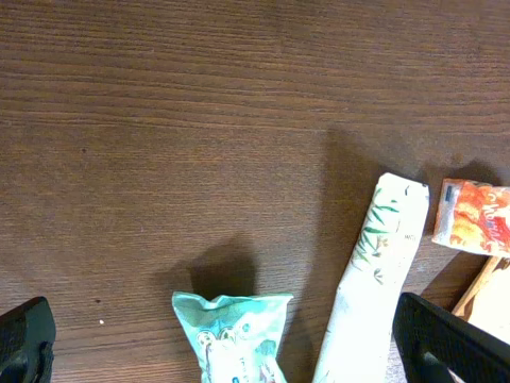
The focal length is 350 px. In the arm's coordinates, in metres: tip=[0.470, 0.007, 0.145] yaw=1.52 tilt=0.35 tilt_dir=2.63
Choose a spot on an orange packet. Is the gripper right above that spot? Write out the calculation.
Orange packet: at (497, 221)
Spot straight below the gripper: (189, 208)
Error right in the image ≈ 0.227 m
Error up in the image ≈ -0.008 m
Image right, in the arm's axes = (cos(yaw), sin(yaw)) = (cos(1.52), sin(1.52)) = (0.051, 0.999)
Image up, in the arm's axes = (-sin(yaw), cos(yaw)) = (-0.999, 0.051)
Move = error right * image right + error up * image up = 0.227 * (0.051, 0.999) + (-0.008) * (-0.999, 0.051) = (0.020, 0.226) m
Goal = tip + move = (0.470, 0.007) + (0.020, 0.226) = (0.490, 0.233) m
Distance to move = sqrt(0.020^2 + 0.226^2) = 0.227 m
Lined up (within 0.02 m)? 0.227 >= 0.02, so no
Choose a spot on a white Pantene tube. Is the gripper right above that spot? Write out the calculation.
White Pantene tube: at (356, 345)
Spot straight below the gripper: (189, 208)
Error right in the image ≈ 0.120 m
Error up in the image ≈ -0.098 m
Image right, in the arm's axes = (cos(yaw), sin(yaw)) = (cos(1.52), sin(1.52)) = (0.051, 0.999)
Image up, in the arm's axes = (-sin(yaw), cos(yaw)) = (-0.999, 0.051)
Move = error right * image right + error up * image up = 0.120 * (0.051, 0.999) + (-0.098) * (-0.999, 0.051) = (0.104, 0.115) m
Goal = tip + move = (0.470, 0.007) + (0.104, 0.115) = (0.574, 0.122) m
Distance to move = sqrt(0.104^2 + 0.115^2) = 0.155 m
Lined up (within 0.02 m)? 0.155 >= 0.02, so no
